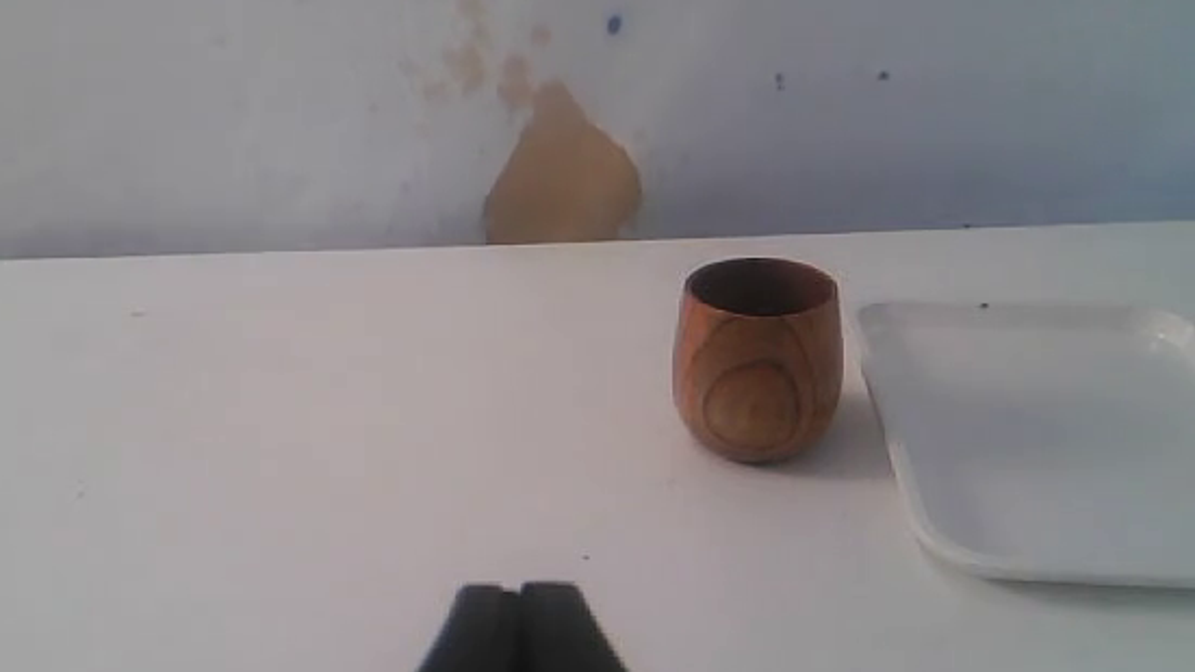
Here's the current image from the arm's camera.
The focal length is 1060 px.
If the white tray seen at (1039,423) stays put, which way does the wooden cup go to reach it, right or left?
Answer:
Right.
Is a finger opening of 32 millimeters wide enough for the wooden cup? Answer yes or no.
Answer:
No.
